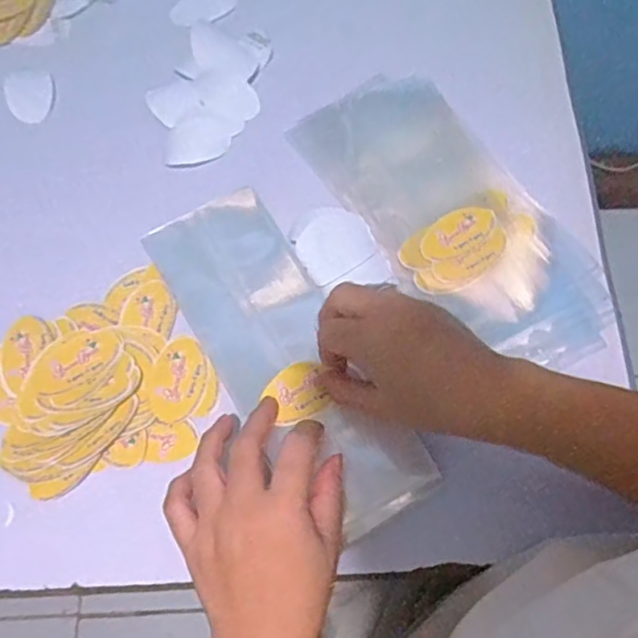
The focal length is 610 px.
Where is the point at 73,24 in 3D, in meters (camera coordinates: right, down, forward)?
(-0.225, -0.271, 0.609)

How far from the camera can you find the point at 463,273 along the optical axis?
0.45 m

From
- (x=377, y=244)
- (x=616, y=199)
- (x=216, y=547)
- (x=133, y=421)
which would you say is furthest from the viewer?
(x=616, y=199)

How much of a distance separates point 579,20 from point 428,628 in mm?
1402

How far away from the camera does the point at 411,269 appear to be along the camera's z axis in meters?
0.46

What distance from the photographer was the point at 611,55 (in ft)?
4.49

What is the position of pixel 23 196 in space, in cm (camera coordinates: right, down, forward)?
(-24.4, -10.0, 54.1)

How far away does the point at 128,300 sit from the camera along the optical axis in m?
0.48

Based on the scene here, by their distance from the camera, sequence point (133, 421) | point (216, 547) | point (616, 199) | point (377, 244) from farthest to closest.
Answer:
1. point (616, 199)
2. point (377, 244)
3. point (133, 421)
4. point (216, 547)

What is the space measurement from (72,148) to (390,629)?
1.591 feet

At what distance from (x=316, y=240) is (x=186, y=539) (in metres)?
0.24

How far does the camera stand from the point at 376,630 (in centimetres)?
49.4

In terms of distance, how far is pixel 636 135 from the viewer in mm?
1445

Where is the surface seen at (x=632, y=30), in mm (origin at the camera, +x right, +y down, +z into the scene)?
(670, -612, 1279)

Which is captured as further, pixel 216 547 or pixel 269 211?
pixel 269 211

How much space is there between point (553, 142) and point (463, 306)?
7.35 inches

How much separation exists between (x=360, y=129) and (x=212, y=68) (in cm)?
14.4

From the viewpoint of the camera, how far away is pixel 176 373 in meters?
0.45

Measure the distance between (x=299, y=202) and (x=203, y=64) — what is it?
16.5cm

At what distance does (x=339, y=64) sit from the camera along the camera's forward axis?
0.57 m

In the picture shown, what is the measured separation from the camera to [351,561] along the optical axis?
0.39 metres

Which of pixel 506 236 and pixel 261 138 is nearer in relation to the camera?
pixel 506 236
